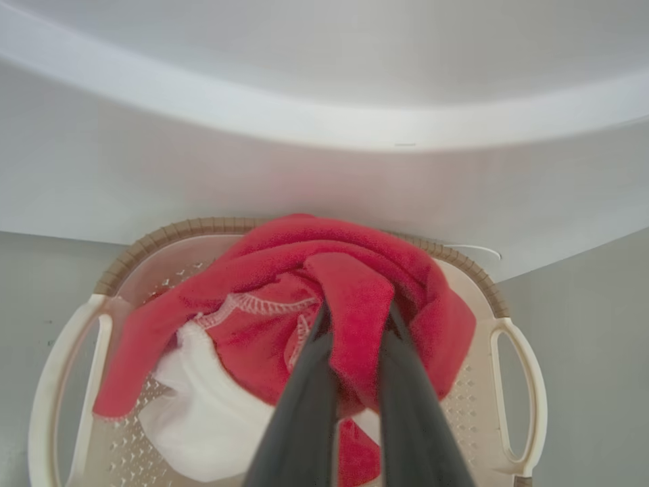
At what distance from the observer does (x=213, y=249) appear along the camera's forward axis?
253mm

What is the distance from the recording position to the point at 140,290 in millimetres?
245

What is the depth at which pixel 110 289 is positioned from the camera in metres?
0.23

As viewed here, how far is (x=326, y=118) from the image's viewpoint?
18.2 cm

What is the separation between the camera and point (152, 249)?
248 mm

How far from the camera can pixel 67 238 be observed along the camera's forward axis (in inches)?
13.24

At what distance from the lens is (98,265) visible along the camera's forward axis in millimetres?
344
